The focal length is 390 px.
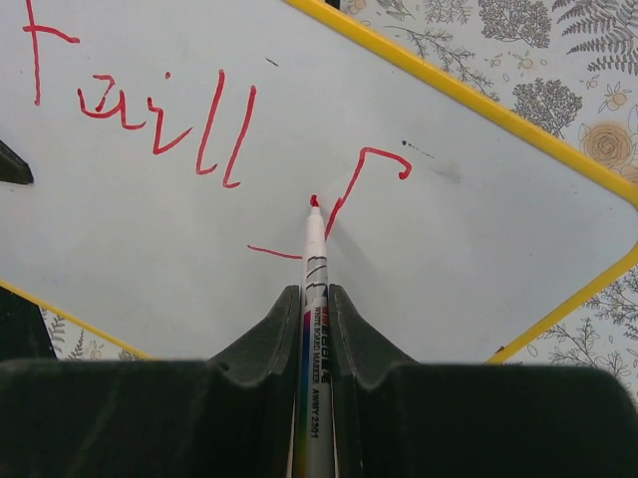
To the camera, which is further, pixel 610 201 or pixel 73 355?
pixel 73 355

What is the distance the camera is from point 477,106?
146 millimetres

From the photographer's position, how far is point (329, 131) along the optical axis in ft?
0.547

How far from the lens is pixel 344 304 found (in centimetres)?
12.5

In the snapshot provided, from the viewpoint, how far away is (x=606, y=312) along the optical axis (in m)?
0.308

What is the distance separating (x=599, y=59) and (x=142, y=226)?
39.4cm

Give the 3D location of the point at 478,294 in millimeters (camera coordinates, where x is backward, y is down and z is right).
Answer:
(-190, 25, 78)

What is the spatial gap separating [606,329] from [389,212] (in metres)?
0.247

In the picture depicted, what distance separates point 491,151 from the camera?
0.503ft

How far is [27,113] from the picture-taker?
19.9 centimetres

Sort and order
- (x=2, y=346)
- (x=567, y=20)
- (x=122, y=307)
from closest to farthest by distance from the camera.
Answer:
(x=122, y=307) → (x=567, y=20) → (x=2, y=346)

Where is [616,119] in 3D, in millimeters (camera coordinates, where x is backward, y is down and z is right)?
(-329, -106, 252)

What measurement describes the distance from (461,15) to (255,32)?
289 millimetres

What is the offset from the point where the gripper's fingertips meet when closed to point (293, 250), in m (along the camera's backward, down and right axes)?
(-0.056, -0.016, -0.012)

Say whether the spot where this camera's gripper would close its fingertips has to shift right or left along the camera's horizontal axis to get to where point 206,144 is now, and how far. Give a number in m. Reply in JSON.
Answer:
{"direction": "left", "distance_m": 0.052}

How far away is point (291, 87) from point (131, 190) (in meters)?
0.109

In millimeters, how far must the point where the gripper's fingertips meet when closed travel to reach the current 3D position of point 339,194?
53

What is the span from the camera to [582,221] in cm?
15.8

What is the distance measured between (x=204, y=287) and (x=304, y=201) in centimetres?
9.2

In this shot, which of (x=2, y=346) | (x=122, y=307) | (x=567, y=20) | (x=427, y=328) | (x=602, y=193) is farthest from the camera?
(x=2, y=346)

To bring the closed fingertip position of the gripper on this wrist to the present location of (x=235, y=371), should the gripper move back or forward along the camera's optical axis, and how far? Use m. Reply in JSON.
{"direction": "back", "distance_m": 0.077}

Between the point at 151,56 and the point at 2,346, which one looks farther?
the point at 2,346

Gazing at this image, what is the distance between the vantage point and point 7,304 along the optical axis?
0.376m

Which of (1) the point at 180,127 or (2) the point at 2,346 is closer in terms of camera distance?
(1) the point at 180,127

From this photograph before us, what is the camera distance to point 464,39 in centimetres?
35.5

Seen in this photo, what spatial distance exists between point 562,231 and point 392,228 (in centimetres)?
7.1

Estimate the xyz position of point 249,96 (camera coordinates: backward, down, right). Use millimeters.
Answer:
(-167, -63, -30)
